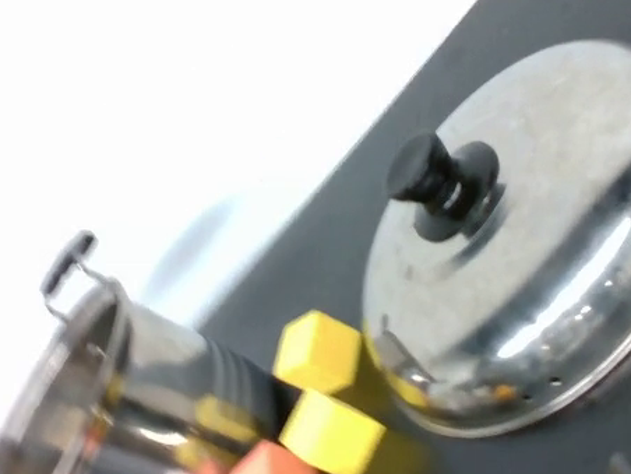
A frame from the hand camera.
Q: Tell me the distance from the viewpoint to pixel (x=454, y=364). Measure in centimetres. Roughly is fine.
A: About 33 centimetres.
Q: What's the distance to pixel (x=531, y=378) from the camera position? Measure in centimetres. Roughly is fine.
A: About 31 centimetres.
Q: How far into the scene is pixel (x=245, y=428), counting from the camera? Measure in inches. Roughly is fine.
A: About 17 inches.
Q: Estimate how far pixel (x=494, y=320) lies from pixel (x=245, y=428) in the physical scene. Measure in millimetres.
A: About 181 millimetres.
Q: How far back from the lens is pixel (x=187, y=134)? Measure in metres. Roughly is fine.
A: About 0.68 metres.
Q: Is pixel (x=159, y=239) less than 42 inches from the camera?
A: Yep.
